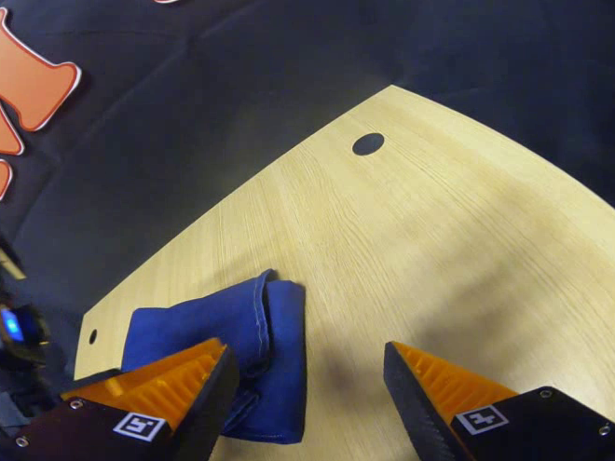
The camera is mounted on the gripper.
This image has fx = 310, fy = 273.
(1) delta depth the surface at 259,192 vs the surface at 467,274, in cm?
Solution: Roughly 29.1cm.
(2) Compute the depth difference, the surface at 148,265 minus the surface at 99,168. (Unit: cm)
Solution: Roughly 19.2cm.
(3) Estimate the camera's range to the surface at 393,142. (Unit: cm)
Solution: Roughly 39.5cm.
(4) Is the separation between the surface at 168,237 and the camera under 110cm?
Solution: Yes.
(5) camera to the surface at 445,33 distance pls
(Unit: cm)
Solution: Roughly 37.0cm.
